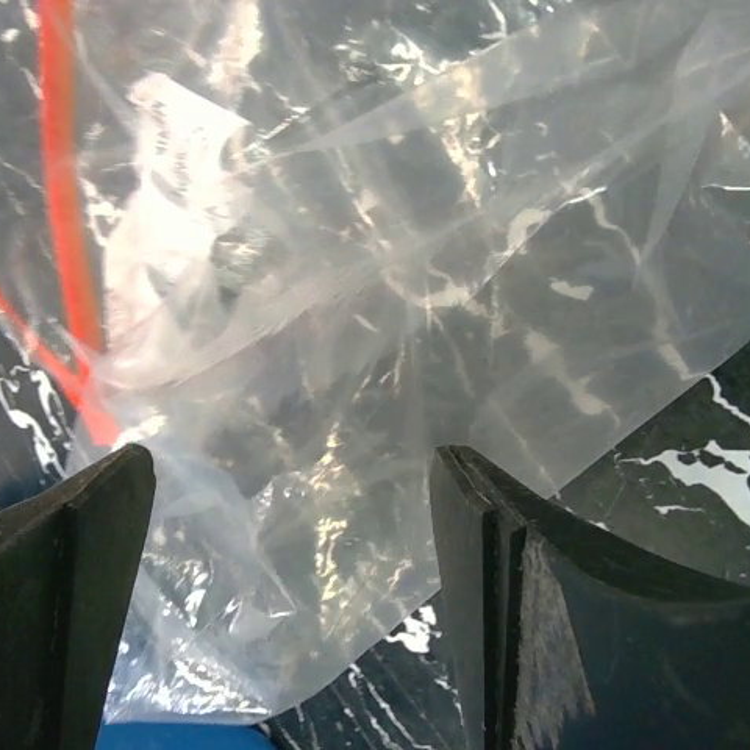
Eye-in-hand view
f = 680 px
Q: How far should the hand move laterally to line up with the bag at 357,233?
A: 1.9 cm to the right
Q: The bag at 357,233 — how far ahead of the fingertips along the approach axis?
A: approximately 8.9 cm
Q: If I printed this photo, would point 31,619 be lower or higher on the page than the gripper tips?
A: lower
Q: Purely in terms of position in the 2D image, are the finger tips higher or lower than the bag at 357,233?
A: lower
